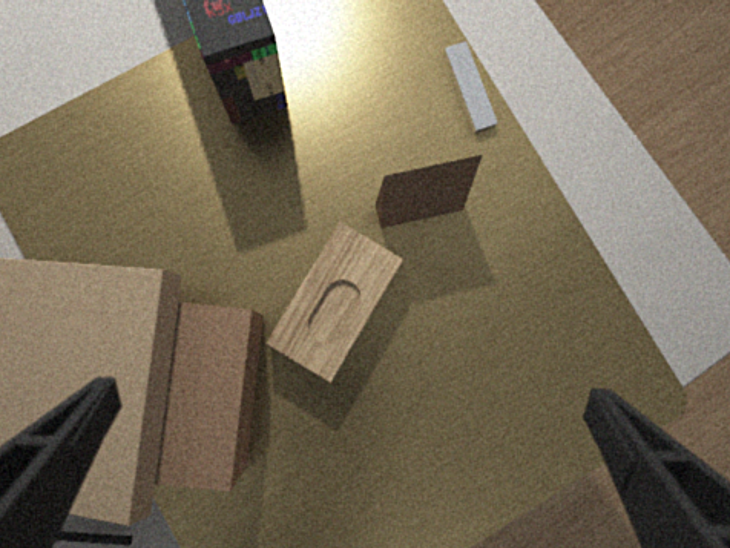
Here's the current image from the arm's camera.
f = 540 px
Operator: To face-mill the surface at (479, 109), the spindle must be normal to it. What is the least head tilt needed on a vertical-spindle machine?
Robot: 1°
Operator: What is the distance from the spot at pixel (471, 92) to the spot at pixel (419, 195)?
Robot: 0.09 metres
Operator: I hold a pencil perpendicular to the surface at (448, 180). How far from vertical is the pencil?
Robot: 75°
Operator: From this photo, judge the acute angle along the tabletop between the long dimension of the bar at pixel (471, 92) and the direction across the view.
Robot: 70°
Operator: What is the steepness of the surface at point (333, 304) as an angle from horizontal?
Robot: 0°
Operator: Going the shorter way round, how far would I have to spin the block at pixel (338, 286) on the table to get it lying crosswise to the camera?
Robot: 59°
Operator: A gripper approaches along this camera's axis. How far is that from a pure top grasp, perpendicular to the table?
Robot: 8°
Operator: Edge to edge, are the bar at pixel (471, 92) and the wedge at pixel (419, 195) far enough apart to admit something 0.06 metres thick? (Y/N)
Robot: N
